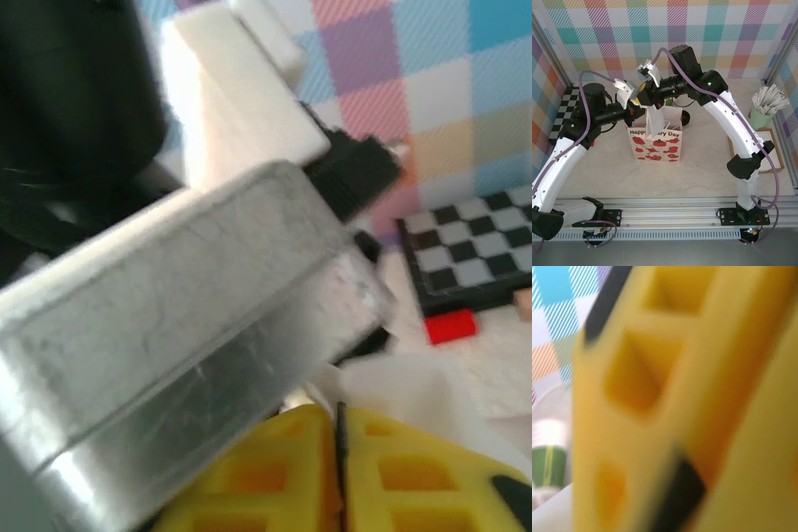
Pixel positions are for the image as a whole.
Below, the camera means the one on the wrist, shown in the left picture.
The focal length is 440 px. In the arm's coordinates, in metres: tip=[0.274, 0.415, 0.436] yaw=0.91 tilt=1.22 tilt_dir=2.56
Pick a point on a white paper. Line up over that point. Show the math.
White paper: at (421, 389)
Where the gripper would land: (333, 431)
Offset right in the picture: about 0.019 m
Offset up in the picture: about 0.013 m
Picture right, in the arm's axes = (cos(yaw), sin(yaw)) = (cos(0.91), sin(0.91)) = (0.614, 0.790)
Picture up, in the arm's axes = (-sin(yaw), cos(yaw)) = (-0.790, 0.614)
Move = offset right * picture right + offset up * picture up = 0.019 * (0.614, 0.790) + 0.013 * (-0.790, 0.614) = (0.001, 0.023) m
Target = tip + move = (0.274, 0.415) + (0.001, 0.023) = (0.275, 0.438) m
Length of the move = sqrt(0.001^2 + 0.023^2) = 0.023 m
Lined up before the move (within 0.02 m)? 0.023 >= 0.02, so no
